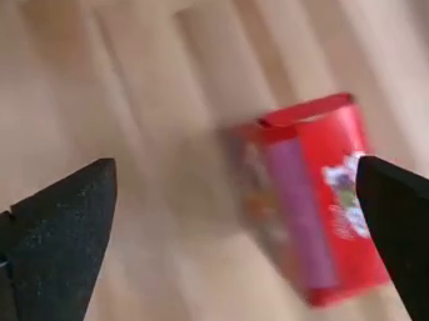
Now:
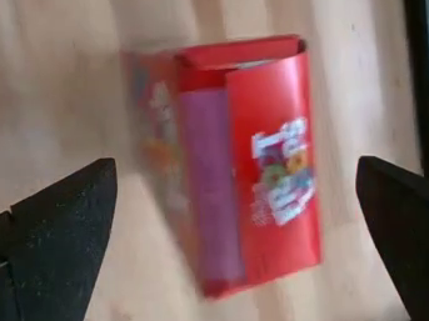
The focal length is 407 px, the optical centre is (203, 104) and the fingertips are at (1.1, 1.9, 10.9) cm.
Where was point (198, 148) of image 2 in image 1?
[285, 184]
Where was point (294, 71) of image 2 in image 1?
[348, 116]
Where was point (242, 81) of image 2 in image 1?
[308, 129]
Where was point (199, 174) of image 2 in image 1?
[288, 205]
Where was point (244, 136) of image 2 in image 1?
[317, 169]
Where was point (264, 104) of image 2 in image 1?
[328, 143]
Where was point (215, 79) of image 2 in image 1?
[288, 131]
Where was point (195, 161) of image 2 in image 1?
[284, 195]
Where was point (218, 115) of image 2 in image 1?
[295, 157]
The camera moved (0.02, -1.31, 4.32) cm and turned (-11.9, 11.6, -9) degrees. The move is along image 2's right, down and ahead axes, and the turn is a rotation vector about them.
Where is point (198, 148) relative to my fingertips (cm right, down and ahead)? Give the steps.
Match in image 1: (285, 184)
Lens distortion: small
Without the rotation = (285, 184) rotated by (11.9, -11.6, 9) degrees = (194, 103)
Parallax in y = 103 - 148 = -45 px
Pixels from centre = 103 - 104 = -1 px
Depth = (focal length · move down - pixels from centre · move ahead) / parallax = (407 · (-1.31) - (-1) · 4.32) / (-45) = (-533.17 - (-4.32)) / (-45) = -528.85 / (-45) = 11.8 cm
Right of the camera = (x - centre x) · depth / focal length = (198 - 203) · 11.8 / 407 = -0.1 cm
Down from the camera = (y - centre y) · depth / focal length = (148 - 104) · 11.8 / 407 = 1.3 cm
From the fingertips = (right, down, depth) - fingertips = (-0.1, 1.3, 11.8) - (1.1, 1.9, 10.9) = (-1.2, -0.6, 0.9) cm
Between the fingers? maybe
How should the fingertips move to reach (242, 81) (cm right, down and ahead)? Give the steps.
Match in image 1: (308, 129)
Lens distortion: small
Without the rotation = (308, 129) rotated by (11.9, -11.6, 9) degrees = (225, 54)
Parallax in y = 54 - 81 = -27 px
Pixels from centre = 54 - 104 = -50 px
Depth = (focal length · move down - pixels from centre · move ahead) / parallax = (407 · (-1.31) - (-50) · 4.32) / (-27) = (-533.17 - (-216)) / (-27) = -317.17 / (-27) = 11.7 cm
Right of the camera = (x - centre x) · depth / focal length = (242 - 203) · 11.7 / 407 = 1.1 cm
Down from the camera = (y - centre y) · depth / focal length = (81 - 104) · 11.7 / 407 = -0.7 cm
From the fingertips = (right, down, depth) - fingertips = (1.1, -0.7, 11.7) - (1.1, 1.9, 10.9) = (0.0, -2.6, 0.8) cm
Between the fingers? no
